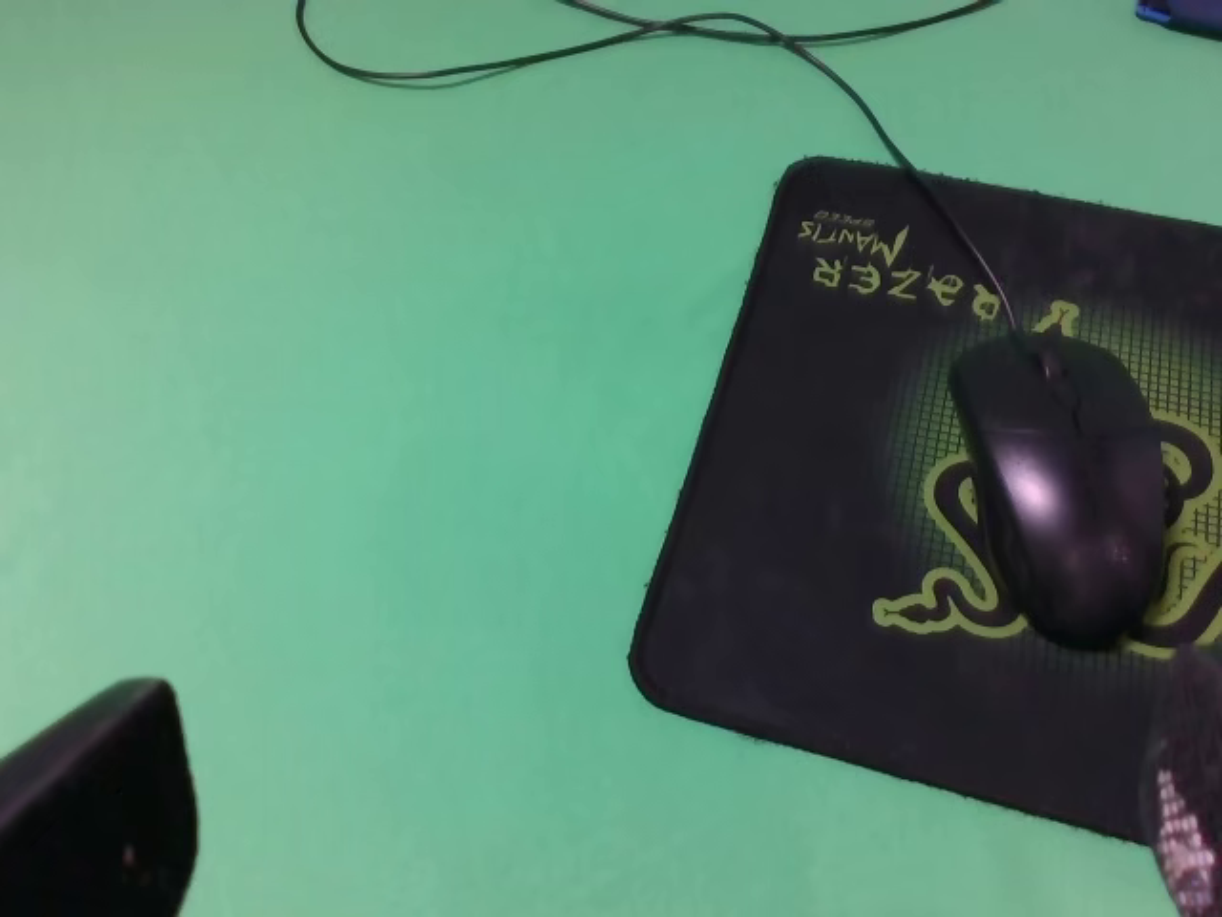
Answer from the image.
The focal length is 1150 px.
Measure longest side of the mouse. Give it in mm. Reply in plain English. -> My estimate is 110 mm.
